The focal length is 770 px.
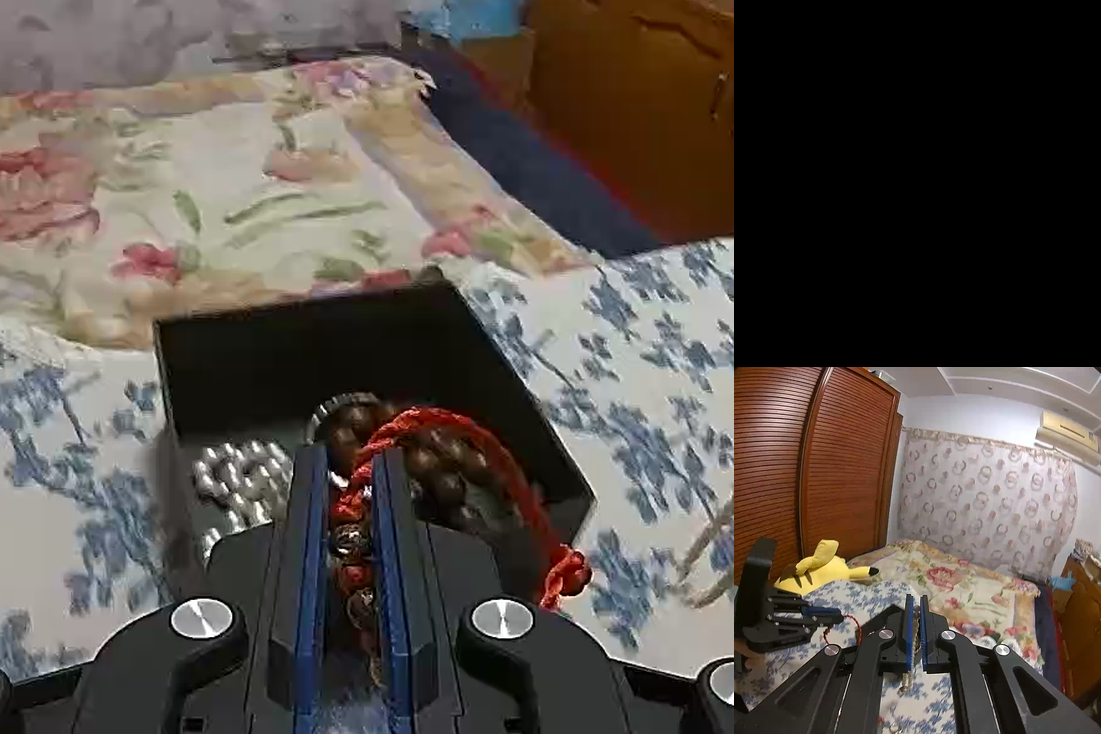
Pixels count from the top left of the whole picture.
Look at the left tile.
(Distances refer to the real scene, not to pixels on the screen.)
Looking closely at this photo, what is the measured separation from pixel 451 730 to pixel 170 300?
2.624 feet

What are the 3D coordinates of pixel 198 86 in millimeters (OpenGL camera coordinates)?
(-316, 519, -1332)

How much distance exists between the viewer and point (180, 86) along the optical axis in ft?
4.35

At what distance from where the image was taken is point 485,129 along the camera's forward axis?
1.27 meters

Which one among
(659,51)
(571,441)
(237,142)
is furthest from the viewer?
(659,51)

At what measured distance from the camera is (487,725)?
0.239ft

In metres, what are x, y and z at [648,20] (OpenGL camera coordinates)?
(0.647, 0.768, -1.517)

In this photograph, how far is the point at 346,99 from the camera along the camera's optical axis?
4.326 ft

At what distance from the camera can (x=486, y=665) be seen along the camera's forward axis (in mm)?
78

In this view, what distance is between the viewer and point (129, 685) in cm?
7.1

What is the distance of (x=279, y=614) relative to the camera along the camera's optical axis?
0.279ft

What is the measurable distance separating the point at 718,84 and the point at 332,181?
2.948ft

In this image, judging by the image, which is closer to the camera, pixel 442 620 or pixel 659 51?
pixel 442 620

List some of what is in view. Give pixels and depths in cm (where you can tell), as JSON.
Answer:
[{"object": "flowered quilt", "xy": [129, 194], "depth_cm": 103.4}, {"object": "black box", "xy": [303, 343], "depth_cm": 31.8}, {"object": "wooden cabinet", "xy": [725, 80], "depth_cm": 137.7}, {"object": "brown bead bracelet", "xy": [439, 484]}]

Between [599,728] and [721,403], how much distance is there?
1.112 ft

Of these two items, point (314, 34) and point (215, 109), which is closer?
point (215, 109)

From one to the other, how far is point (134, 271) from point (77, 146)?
0.40m

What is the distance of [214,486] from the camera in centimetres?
29.3
